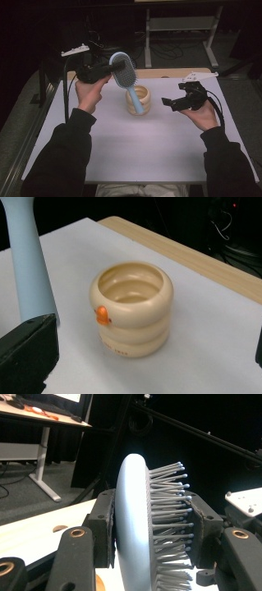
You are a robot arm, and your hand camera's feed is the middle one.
1. How far does the camera sit from the cup located at x=133, y=308? Round it. Reply in plain English.
From the lens, the cup located at x=133, y=308 is about 22 cm away.
2. Looking at the cup located at x=133, y=308, how wide is it? Round it. Reply in plain English.
In reality, the cup located at x=133, y=308 is 9 cm wide.
3. Determine the length of the cup located at x=133, y=308. Round it. Reply in plain English.
The longest measurement of the cup located at x=133, y=308 is around 12 cm.
